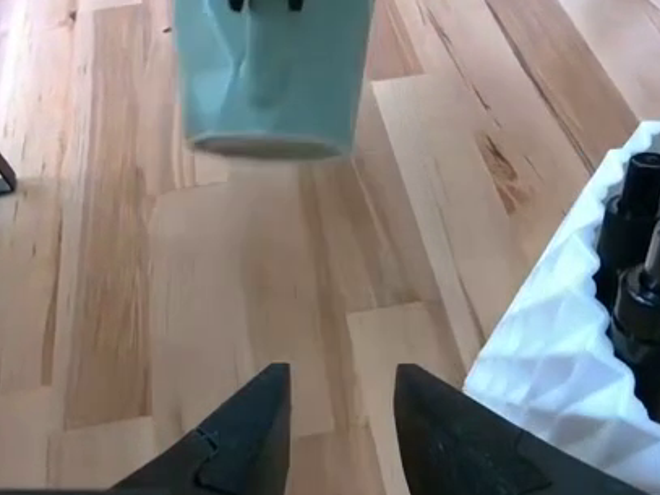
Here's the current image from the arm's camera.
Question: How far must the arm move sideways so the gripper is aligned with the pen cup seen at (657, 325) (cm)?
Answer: right: 5

